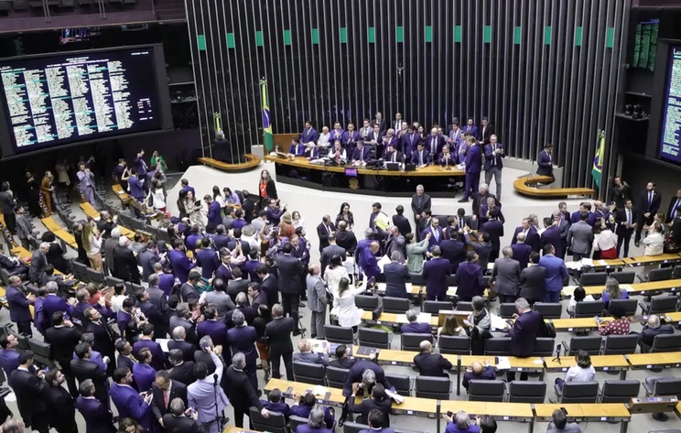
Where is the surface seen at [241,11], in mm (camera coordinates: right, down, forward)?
(-2777, -5732, 18137)

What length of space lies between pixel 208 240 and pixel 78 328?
7.90ft

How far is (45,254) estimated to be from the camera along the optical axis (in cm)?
1045

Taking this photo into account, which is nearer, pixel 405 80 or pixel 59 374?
pixel 59 374

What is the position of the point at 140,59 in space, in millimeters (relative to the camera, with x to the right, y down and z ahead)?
(-4990, -3905, 16180)

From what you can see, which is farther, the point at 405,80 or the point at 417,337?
the point at 405,80

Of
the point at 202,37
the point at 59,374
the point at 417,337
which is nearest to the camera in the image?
the point at 59,374

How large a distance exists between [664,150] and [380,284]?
6.72 meters

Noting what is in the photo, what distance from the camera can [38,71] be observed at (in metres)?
14.6

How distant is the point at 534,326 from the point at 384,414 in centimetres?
233

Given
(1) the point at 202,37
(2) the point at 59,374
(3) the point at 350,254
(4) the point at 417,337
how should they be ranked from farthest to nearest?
(1) the point at 202,37 → (3) the point at 350,254 → (4) the point at 417,337 → (2) the point at 59,374

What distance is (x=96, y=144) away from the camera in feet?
58.8

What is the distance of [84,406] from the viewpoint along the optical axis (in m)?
6.45

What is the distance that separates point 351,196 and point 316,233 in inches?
59.4

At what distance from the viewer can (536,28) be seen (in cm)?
1599

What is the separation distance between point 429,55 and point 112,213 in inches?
365

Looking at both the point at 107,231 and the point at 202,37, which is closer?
the point at 107,231

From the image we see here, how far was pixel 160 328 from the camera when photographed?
28.1 feet

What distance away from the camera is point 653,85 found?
13.2 meters

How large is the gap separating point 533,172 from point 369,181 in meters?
4.50

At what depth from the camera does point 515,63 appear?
1660cm

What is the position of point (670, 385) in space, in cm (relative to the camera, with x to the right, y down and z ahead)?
(383, 197, 754)

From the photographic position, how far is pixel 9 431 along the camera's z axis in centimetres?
564
